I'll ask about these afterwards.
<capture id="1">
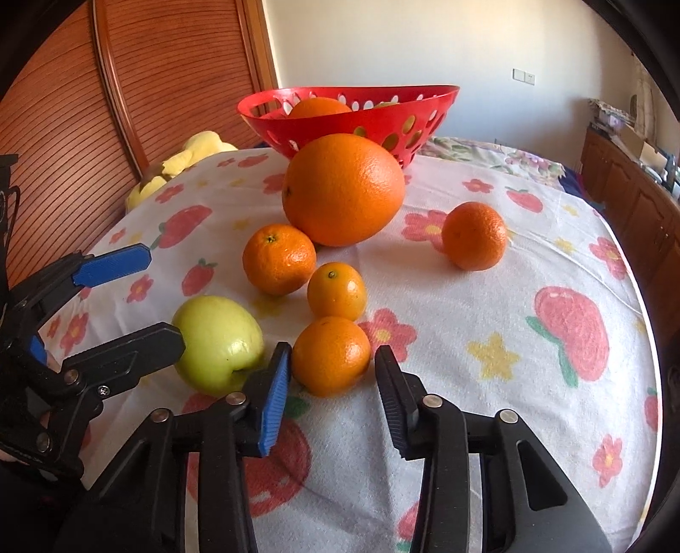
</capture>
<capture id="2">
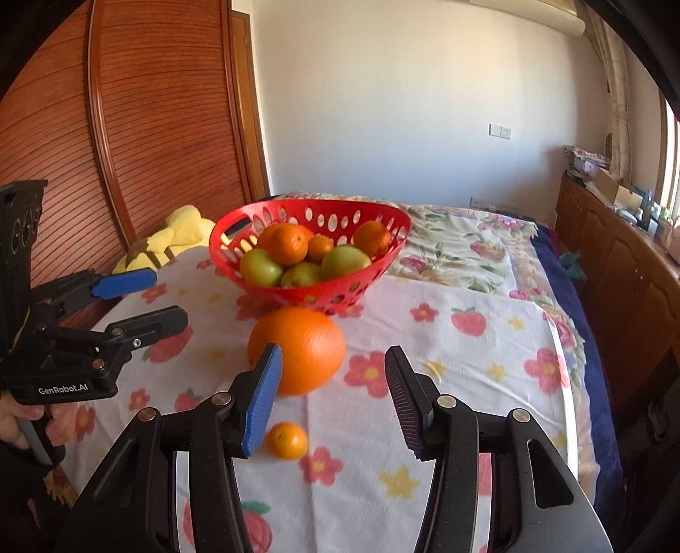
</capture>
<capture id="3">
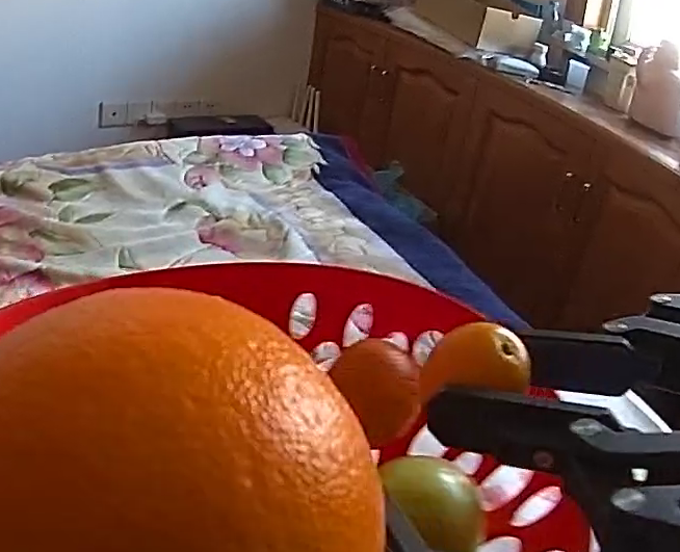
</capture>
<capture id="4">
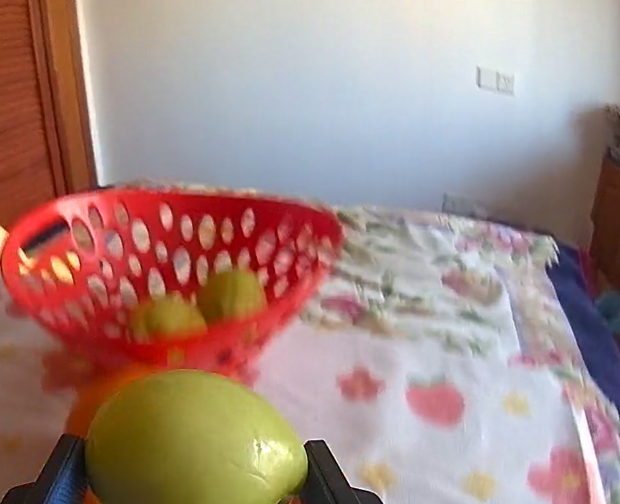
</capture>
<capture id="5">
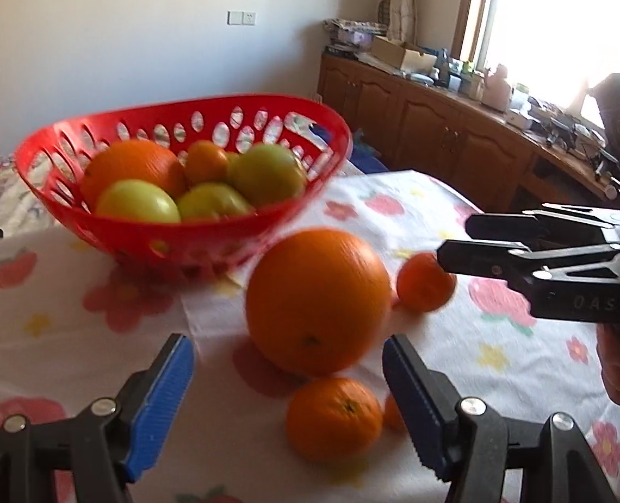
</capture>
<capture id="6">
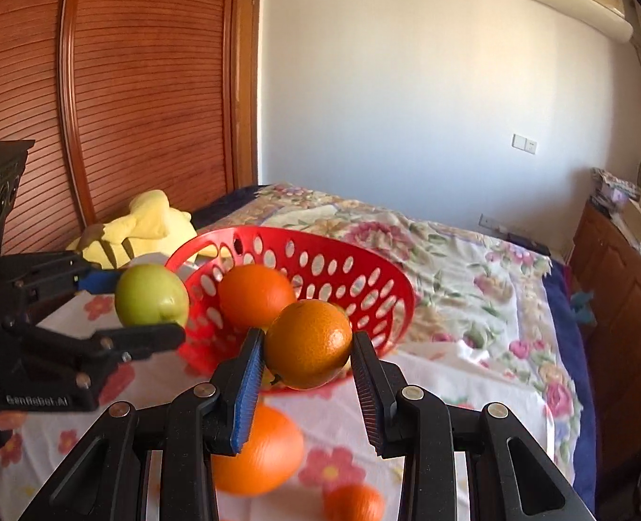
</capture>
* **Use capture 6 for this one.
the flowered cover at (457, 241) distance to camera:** 43.6 inches.
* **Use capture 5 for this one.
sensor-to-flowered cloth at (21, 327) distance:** 6.5 inches.
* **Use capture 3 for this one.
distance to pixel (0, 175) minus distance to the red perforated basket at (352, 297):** 28.8 inches.
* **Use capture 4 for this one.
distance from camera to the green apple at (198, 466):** 3.3 inches.
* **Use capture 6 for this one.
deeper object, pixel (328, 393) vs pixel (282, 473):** Pixel (328, 393).
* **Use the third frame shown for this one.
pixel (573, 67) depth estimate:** 65.4 inches.
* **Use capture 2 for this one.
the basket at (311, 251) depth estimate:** 12.1 inches.
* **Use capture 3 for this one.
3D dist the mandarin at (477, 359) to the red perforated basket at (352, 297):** 4.9 inches.
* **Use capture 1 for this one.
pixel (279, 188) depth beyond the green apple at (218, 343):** 6.9 inches.
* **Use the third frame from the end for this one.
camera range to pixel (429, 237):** 48.9 inches.
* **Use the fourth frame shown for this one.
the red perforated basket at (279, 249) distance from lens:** 15.3 inches.
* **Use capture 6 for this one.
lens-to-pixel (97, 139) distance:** 23.9 inches.
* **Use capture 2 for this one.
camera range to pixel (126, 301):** 14.3 inches.
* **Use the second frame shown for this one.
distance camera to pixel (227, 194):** 44.8 inches.
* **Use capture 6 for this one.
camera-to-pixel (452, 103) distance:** 58.9 inches.
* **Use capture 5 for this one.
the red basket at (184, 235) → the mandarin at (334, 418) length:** 4.2 inches.
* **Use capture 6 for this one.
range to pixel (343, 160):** 79.8 inches.
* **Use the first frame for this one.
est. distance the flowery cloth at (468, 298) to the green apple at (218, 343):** 5.7 inches.
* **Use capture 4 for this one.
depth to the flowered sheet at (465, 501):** 9.5 inches.
